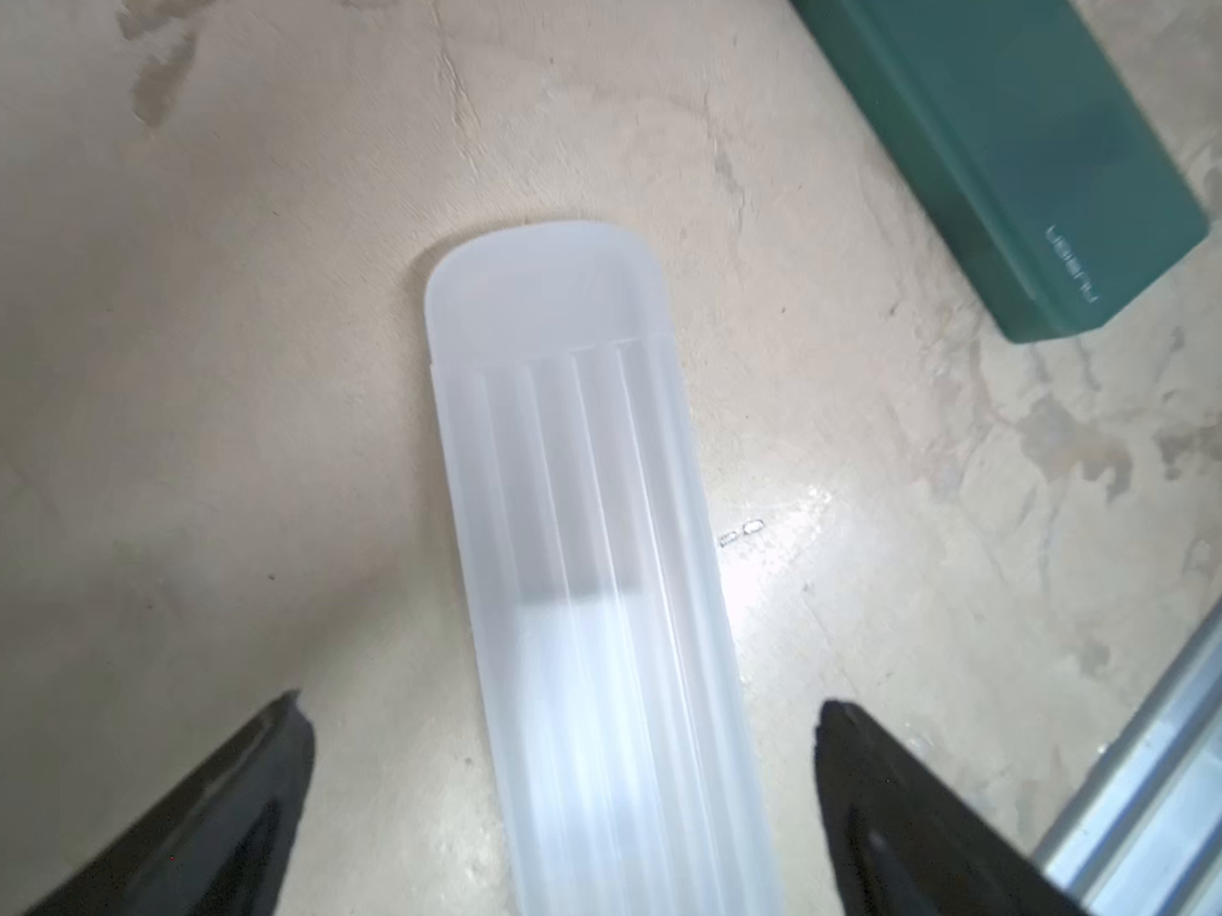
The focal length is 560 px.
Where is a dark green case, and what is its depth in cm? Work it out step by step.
Position in the image: (954, 37)
Opposite edges: (887, 147), (1082, 22)
Apparent size = √((1082 - 887)² + (147 - 22)²) = 232 px
Real size ≈ 8.1 cm
Distance from the camera = focal length × real size / apparent size = 560 × 8.1 / 232 = 19.6 cm
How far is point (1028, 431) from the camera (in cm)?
20.3
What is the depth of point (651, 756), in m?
0.174
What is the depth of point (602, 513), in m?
0.179
